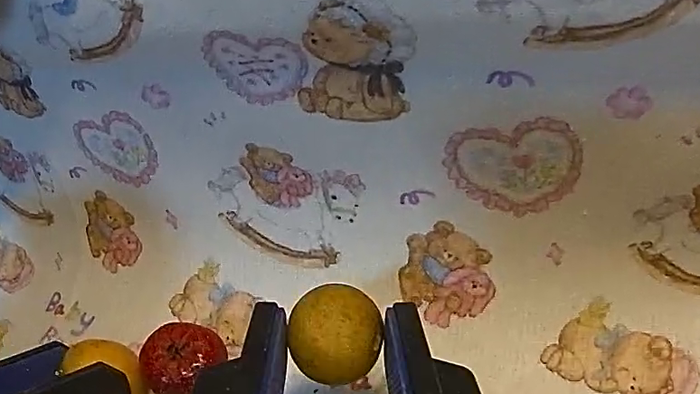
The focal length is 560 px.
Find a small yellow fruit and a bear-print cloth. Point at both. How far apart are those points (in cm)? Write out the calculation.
Small yellow fruit: pixel (336, 331), depth ≈ 11.8 cm
Bear-print cloth: pixel (658, 179), depth ≈ 12.5 cm
Offset across the image ≈ 8.9 cm
Depth offset = 12.5 - 11.8 = 0.7 cm
Total distance = sqrt(offset across the image^2 + depth offset^2) = sqrt(8.9^2 + 0.7^2) = 8.9 cm
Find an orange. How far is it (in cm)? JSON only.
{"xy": [90, 350], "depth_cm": 16.0}
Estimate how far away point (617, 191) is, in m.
0.132
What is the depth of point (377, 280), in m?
0.174
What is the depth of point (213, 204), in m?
0.186
